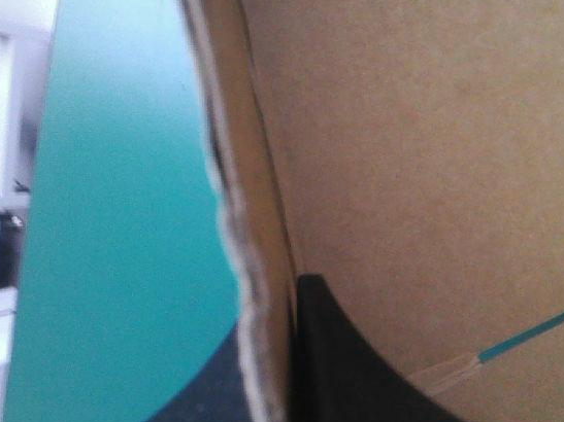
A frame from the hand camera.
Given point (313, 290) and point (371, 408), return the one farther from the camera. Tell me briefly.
Point (313, 290), it's more distant.
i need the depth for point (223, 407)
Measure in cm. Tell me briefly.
Close to 7.0cm.
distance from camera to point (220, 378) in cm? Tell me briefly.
Somewhere near 7.8cm.
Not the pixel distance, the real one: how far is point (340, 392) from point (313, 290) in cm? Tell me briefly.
It comes to 3.6cm.
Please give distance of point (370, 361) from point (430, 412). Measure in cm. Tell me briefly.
I get 1.6cm.
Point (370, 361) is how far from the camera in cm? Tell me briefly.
Somewhere near 8.2cm.
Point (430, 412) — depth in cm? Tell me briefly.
Estimated at 6.7cm.
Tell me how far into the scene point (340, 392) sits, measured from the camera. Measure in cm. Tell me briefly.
7.3cm, roughly.
